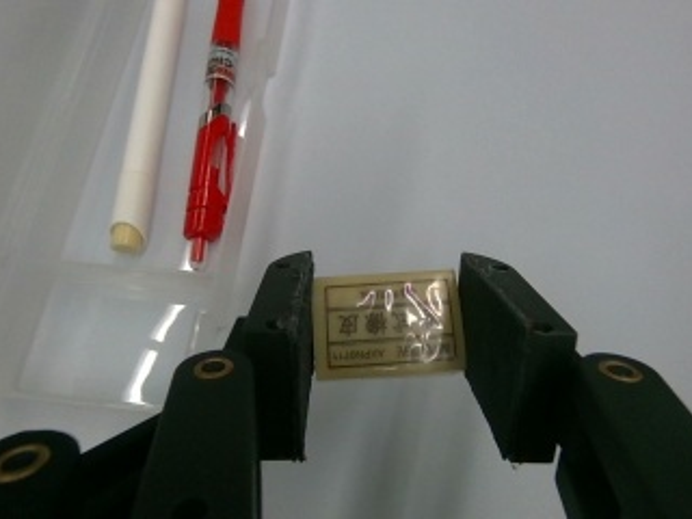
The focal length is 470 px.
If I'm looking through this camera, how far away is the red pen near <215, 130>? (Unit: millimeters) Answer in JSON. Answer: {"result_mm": 176}
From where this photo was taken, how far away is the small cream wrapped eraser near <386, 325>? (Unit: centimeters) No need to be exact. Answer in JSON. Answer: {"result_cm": 10}
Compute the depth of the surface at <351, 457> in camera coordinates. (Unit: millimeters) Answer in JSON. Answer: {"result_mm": 144}
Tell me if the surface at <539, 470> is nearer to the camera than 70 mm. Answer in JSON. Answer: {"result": false}
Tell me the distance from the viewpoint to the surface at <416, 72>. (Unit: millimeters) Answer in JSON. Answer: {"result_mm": 194}
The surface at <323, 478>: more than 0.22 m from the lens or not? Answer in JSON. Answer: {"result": false}
